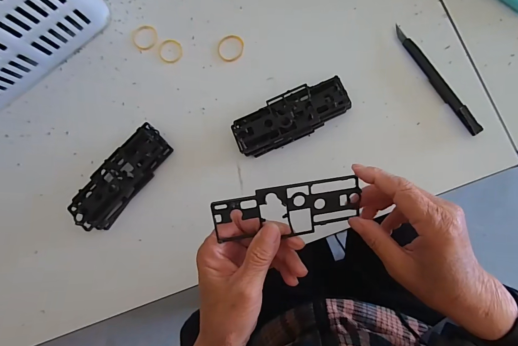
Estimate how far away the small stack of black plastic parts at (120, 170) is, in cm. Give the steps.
Edge pixels: (158, 131), (77, 226)
Physical size across the line of sight ≈ 13.9 cm
Size in the image = sqrt((158 - 77)^2 + (226 - 131)^2) = 125 px
Focal length ≈ 310 px
Distance = focal length * physical size / size in the image = 310 * 13.9 / 125 = 34.5 cm
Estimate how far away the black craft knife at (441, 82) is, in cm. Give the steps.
Edge pixels: (396, 30), (479, 133)
Physical size across the line of sight ≈ 14.1 cm
Size in the image = sqrt((479 - 396)^2 + (133 - 30)^2) = 132 px
Distance = focal length * physical size / size in the image = 310 * 14.1 / 132 = 33.1 cm
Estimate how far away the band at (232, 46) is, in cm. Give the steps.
Edge pixels: (231, 34), (230, 62)
Physical size across the line of sight ≈ 3.3 cm
Size in the image = sqrt((231 - 230)^2 + (62 - 34)^2) = 28 px
Distance = focal length * physical size / size in the image = 310 * 3.3 / 28 = 36.5 cm
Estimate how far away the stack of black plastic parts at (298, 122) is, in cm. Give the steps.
Edge pixels: (235, 140), (346, 91)
Physical size across the line of sight ≈ 13.2 cm
Size in the image = sqrt((346 - 235)^2 + (140 - 91)^2) = 121 px
Distance = focal length * physical size / size in the image = 310 * 13.2 / 121 = 33.8 cm
